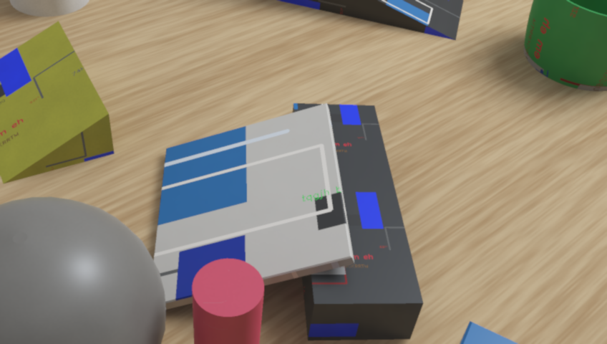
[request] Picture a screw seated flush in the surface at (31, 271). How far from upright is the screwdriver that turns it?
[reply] 22°
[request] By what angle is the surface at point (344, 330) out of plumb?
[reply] 0°
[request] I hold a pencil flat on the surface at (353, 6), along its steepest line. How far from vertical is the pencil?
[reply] 0°
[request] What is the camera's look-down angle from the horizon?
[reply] 43°
